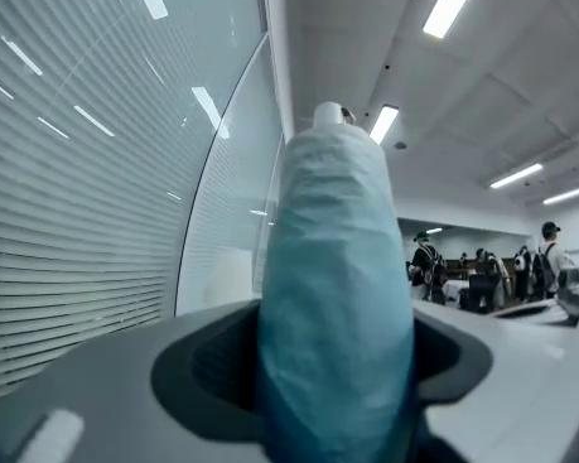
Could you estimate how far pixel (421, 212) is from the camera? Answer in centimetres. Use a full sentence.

Relative to the camera, pixel (421, 212) sits at a depth of 368.4 centimetres.

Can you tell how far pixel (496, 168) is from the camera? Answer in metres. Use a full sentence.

Pixel (496, 168) appears at a camera distance of 3.010 metres.

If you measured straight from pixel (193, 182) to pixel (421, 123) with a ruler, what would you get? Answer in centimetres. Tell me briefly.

Straight-line distance, pixel (193, 182) to pixel (421, 123): 382.3 centimetres.

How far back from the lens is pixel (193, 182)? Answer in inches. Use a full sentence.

The z-distance from the camera to pixel (193, 182) is 26.9 inches.

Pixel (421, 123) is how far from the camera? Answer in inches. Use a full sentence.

Relative to the camera, pixel (421, 123) sits at a depth of 103.0 inches.

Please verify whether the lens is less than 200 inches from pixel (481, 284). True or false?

True.

